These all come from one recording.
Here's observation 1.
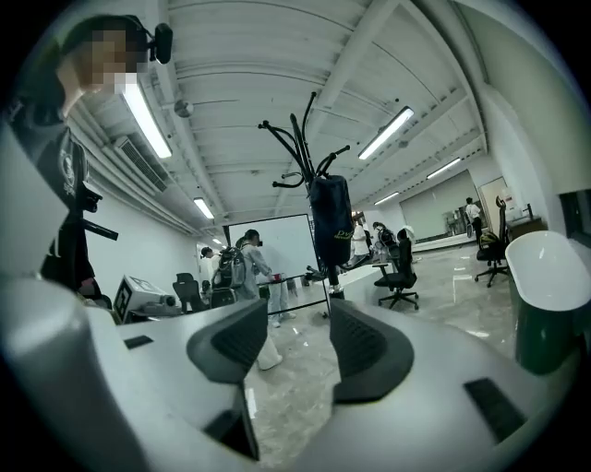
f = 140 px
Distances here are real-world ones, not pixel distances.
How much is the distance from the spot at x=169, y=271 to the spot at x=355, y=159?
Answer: 539 centimetres.
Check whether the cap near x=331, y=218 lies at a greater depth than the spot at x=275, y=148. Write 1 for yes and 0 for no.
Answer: 0
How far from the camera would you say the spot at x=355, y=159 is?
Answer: 284 centimetres.
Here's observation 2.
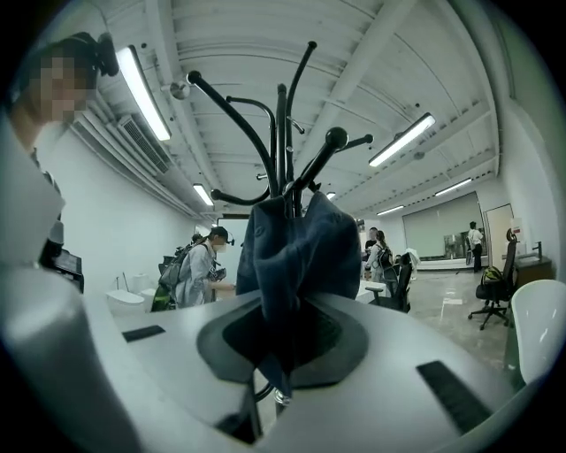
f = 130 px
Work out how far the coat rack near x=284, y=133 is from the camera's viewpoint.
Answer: 23 centimetres.
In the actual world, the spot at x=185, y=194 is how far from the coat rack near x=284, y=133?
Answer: 440 centimetres.
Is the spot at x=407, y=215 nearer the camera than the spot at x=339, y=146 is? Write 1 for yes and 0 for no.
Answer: 0
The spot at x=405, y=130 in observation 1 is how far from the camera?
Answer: 190 centimetres.
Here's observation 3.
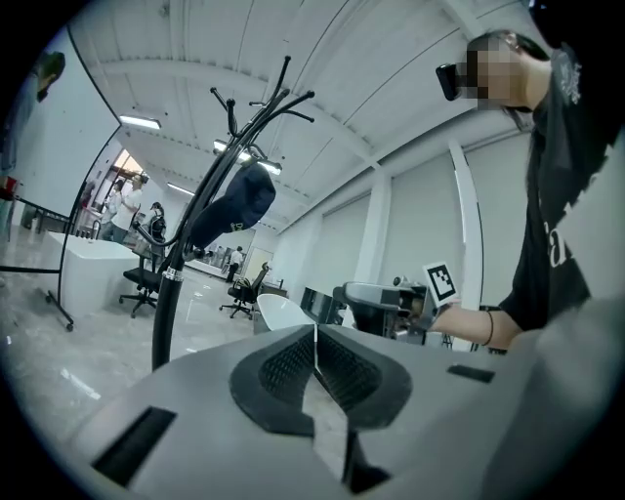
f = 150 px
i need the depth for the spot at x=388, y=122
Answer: 132 centimetres.
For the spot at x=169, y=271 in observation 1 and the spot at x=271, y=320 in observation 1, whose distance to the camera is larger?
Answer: The spot at x=169, y=271 in observation 1.
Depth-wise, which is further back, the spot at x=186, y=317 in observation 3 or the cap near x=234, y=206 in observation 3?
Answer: The spot at x=186, y=317 in observation 3.
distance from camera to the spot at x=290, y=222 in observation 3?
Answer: 428 centimetres.
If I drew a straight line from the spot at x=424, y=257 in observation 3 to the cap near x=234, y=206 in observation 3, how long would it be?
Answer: 138 centimetres.
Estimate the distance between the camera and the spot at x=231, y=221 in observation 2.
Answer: 180 centimetres.
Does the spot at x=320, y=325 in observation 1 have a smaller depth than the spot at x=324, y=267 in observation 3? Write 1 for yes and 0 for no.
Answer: 1
